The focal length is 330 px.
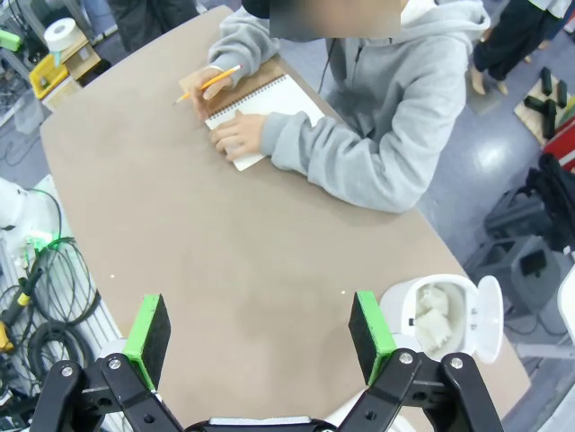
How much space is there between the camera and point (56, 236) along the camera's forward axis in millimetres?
711

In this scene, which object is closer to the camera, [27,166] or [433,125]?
[433,125]

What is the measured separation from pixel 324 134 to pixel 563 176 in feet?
3.911

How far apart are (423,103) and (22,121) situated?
2.413 m

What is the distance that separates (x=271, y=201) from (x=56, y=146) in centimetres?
55.4

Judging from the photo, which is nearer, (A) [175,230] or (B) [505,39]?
(A) [175,230]

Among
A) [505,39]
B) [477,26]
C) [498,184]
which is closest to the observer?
[477,26]

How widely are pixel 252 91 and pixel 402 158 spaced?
35.0 cm

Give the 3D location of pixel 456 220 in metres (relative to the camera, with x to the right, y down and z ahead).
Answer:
(0.863, -0.013, 1.511)

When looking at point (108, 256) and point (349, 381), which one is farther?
point (108, 256)

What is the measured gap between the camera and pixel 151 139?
63.5 centimetres

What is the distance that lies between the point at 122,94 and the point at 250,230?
0.463 meters

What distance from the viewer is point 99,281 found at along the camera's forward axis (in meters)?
0.563

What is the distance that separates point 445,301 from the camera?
494 mm

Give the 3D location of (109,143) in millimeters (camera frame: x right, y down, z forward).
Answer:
(-394, -177, 636)

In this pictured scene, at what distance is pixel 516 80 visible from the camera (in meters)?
1.746

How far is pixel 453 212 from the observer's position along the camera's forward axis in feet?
4.990

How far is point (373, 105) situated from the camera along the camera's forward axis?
2.220 ft

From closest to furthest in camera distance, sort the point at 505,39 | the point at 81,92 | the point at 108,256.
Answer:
the point at 108,256 → the point at 81,92 → the point at 505,39

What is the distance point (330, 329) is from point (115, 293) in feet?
1.332

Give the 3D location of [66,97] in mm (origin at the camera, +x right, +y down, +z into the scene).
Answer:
(-1388, -792, 1622)

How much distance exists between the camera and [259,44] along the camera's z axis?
63.1 centimetres

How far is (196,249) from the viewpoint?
1.894 ft
